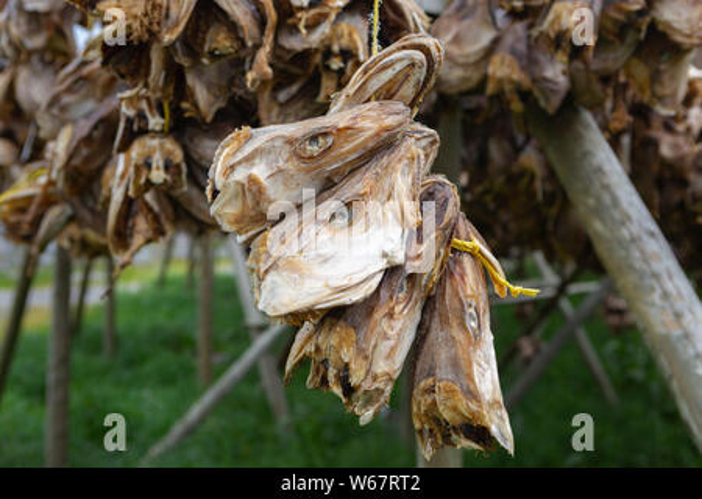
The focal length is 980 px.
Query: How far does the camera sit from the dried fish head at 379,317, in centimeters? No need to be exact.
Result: I'd estimate 111 cm.
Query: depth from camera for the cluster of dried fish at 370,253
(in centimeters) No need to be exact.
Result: The camera is 107 cm from the cluster of dried fish at 370,253.
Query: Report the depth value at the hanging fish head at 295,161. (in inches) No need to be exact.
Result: 44 in or so.
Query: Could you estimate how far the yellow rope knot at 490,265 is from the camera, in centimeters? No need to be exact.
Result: Depth: 122 cm.
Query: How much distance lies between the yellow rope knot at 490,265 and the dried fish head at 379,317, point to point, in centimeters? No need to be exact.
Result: Approximately 19 cm.
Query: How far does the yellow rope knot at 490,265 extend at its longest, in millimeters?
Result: It comes to about 121 mm.
